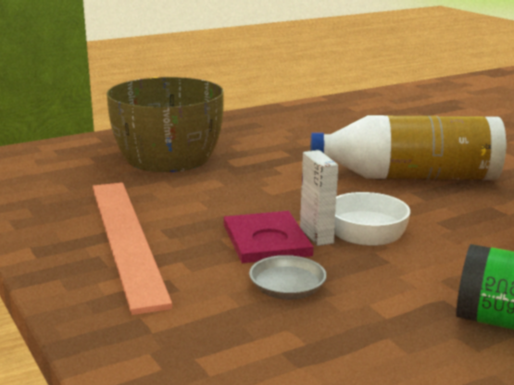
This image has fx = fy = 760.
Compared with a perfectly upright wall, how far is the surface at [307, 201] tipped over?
Approx. 0 degrees.

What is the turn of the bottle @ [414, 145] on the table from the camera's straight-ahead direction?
Approx. 90 degrees.

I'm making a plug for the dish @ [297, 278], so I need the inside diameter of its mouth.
Approx. 5.9 cm.

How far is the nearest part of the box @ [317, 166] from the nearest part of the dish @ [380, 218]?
Approx. 0.5 cm.

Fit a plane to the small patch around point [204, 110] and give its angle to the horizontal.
Approx. 89 degrees.

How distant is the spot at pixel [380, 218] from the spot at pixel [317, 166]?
Approx. 10.6 cm.

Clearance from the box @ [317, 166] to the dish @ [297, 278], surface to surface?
Approx. 4.4 cm.

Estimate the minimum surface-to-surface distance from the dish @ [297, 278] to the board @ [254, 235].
Approx. 1.1 cm.

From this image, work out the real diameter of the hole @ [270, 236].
Approx. 3.2 cm.

